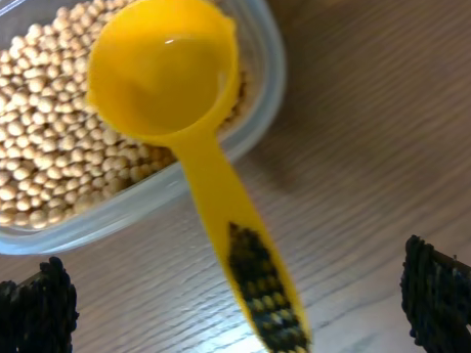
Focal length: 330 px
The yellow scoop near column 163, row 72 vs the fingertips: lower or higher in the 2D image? higher
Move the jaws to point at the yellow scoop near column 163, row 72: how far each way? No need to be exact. 3 centimetres left; 5 centimetres up
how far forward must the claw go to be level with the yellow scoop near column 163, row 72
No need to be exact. 10 centimetres
